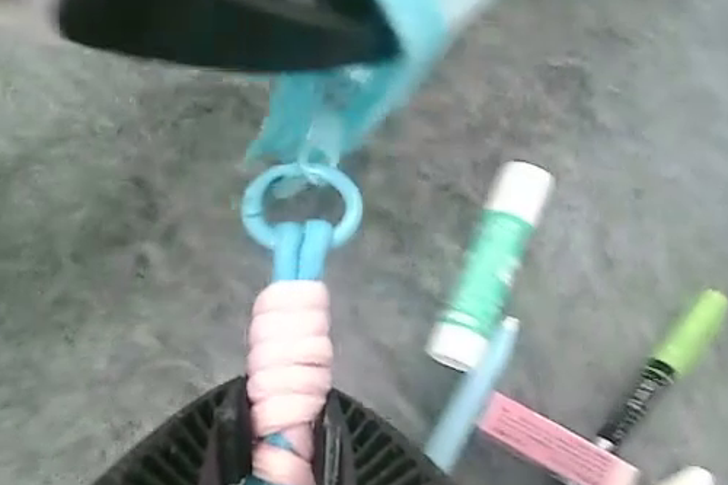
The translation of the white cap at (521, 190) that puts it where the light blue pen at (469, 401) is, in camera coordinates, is 21 millimetres left, 79 millimetres down and 5 millimetres back.
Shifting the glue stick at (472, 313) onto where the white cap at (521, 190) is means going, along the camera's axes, 21 millimetres right, 47 millimetres up and 11 millimetres forward.
